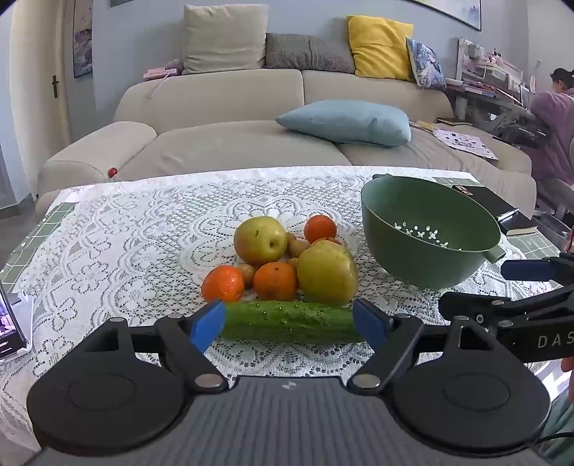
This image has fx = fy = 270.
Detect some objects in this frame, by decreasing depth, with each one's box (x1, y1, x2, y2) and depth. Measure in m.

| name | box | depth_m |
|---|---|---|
| beige leather sofa | [38, 69, 536, 216] | 1.180 |
| yellow pillow | [347, 15, 414, 81] | 1.155 |
| dark gray pillow | [265, 33, 355, 73] | 1.150 |
| beige pillow | [183, 4, 269, 74] | 1.056 |
| light blue pillow | [276, 100, 411, 147] | 0.797 |
| black notebook | [452, 185, 537, 236] | 0.419 |
| green colander | [361, 175, 505, 290] | 0.396 |
| yellow-green apple | [234, 216, 287, 266] | 0.296 |
| yellow-green apple | [297, 241, 358, 305] | 0.251 |
| green cucumber | [220, 300, 364, 344] | 0.223 |

